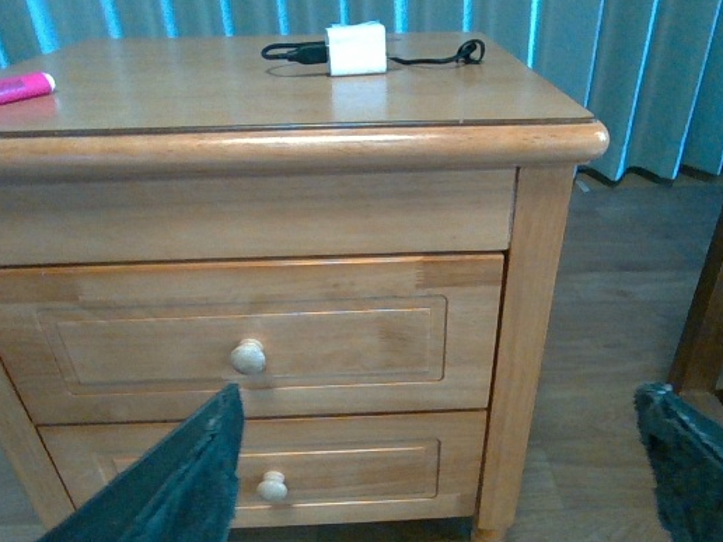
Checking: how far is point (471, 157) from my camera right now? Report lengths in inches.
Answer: 13.1in.
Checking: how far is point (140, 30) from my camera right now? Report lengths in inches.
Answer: 49.5in.
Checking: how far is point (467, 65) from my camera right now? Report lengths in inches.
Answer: 19.6in.
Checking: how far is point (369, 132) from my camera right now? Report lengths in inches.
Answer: 13.0in.
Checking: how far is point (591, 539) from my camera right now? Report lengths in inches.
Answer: 24.5in.
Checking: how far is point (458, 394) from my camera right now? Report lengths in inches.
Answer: 17.6in.
